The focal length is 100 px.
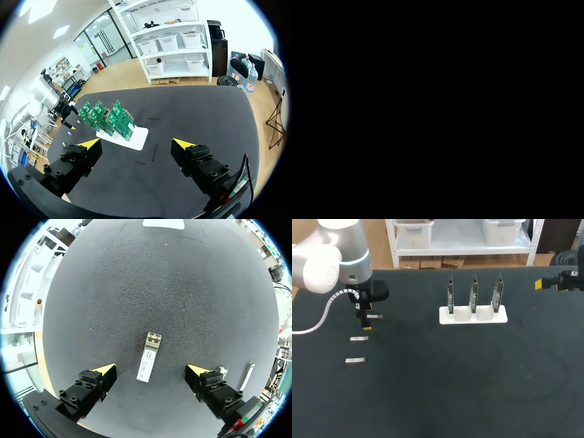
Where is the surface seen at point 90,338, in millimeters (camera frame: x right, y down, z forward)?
(-81, 11, 112)

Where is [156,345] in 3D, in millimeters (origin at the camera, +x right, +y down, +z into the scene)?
(6, 15, 98)

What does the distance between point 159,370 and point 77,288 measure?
6.87 inches

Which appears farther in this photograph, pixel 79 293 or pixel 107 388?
pixel 79 293

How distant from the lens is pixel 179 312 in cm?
10.3

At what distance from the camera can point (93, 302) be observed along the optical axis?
0.362 feet

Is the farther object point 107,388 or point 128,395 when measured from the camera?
point 128,395

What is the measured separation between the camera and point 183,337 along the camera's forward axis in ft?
0.341

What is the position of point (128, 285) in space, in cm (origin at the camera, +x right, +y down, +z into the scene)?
(-2.7, -5.5, 10.6)

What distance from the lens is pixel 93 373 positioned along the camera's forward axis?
2.73 inches

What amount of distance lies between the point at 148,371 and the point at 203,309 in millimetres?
97

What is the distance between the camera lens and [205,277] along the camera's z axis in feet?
0.325

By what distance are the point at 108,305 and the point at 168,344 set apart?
85 millimetres

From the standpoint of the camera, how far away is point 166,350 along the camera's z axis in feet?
0.347

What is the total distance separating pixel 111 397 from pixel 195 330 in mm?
152

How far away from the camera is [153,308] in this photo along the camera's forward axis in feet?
0.345

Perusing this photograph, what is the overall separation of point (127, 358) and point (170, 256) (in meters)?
0.147

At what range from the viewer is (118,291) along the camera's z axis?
10.7 cm

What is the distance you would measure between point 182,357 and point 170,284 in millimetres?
86

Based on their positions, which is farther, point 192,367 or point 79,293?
point 79,293

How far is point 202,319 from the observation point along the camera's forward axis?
102 mm
